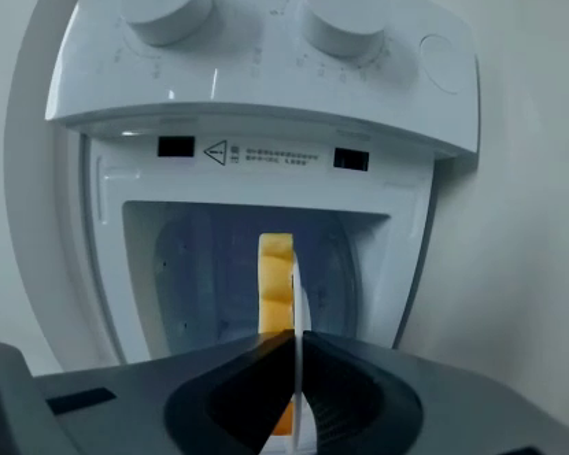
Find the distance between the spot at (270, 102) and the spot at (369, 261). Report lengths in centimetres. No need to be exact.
Roughly 14 cm.
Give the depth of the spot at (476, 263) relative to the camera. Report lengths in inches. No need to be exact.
Roughly 4 in.
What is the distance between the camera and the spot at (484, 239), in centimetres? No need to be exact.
About 10 cm from the camera.
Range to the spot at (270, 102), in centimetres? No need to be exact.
Its depth is about 8 cm.
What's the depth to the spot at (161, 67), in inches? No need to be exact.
That's 3 in.
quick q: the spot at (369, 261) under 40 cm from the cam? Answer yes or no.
yes
